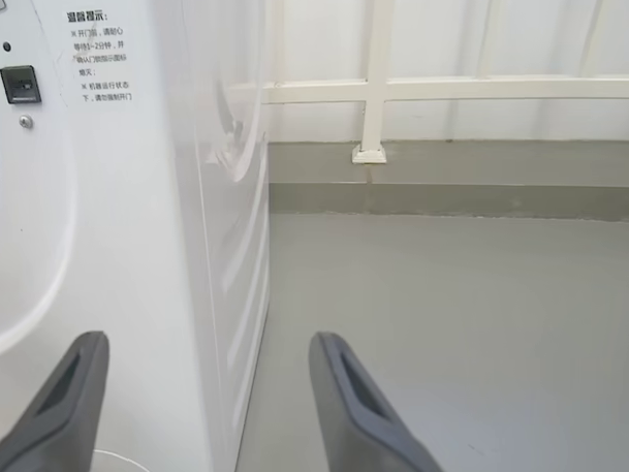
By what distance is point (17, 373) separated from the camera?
0.382m

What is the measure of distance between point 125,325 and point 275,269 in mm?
591

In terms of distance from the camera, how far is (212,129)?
0.364m

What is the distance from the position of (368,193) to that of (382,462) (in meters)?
1.042

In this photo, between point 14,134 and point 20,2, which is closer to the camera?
point 20,2

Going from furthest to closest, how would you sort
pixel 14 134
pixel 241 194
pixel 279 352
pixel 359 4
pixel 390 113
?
pixel 390 113 > pixel 359 4 > pixel 279 352 > pixel 241 194 > pixel 14 134

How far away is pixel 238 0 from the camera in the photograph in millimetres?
450

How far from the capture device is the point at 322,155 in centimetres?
122.2

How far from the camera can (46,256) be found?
0.334 meters

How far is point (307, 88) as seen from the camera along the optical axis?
1.123 meters

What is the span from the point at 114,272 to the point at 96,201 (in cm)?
5.3

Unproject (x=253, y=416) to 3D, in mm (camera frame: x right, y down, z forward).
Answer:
(-76, 229, 638)

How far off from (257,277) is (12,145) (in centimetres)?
39.3

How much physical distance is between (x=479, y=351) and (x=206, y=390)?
48.8 cm

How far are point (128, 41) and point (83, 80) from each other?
0.112ft

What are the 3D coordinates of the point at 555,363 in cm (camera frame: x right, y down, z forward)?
(31.1, 17.0, 75.8)

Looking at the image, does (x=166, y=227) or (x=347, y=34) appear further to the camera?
(x=347, y=34)

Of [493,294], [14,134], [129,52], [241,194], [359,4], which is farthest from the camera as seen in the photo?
[359,4]

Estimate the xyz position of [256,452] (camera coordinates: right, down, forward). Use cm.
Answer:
(-6.7, 25.5, 59.1)

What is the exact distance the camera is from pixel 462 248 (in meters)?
1.012

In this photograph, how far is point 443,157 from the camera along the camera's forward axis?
3.950 feet

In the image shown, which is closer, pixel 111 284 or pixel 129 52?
pixel 129 52

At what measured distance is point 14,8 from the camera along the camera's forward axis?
253 millimetres
